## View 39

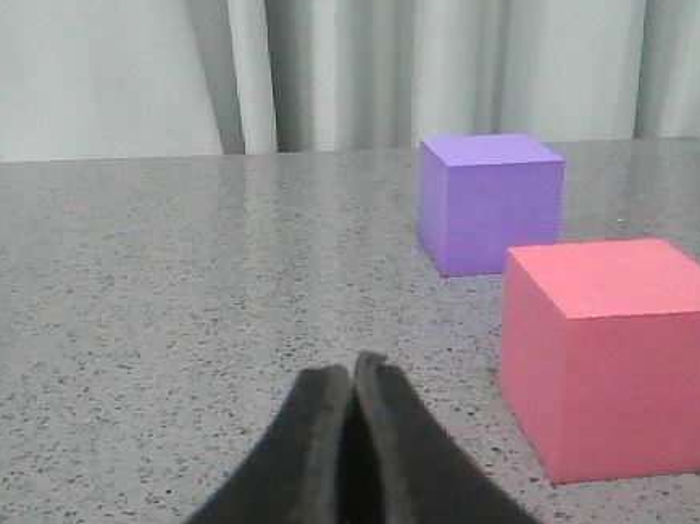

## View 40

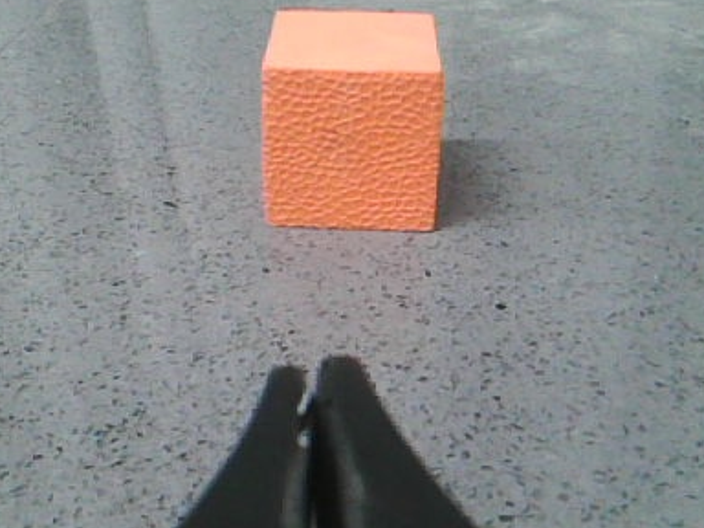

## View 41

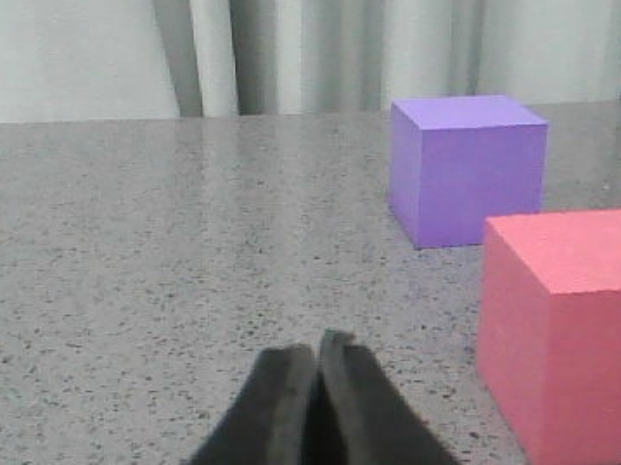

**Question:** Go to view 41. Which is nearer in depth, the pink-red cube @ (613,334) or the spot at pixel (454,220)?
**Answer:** pink-red cube @ (613,334)

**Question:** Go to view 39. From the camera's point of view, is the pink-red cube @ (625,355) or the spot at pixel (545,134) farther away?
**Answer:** spot at pixel (545,134)

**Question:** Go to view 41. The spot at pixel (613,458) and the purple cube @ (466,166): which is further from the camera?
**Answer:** purple cube @ (466,166)

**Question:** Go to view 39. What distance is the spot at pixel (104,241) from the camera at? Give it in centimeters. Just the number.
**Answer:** 46.3

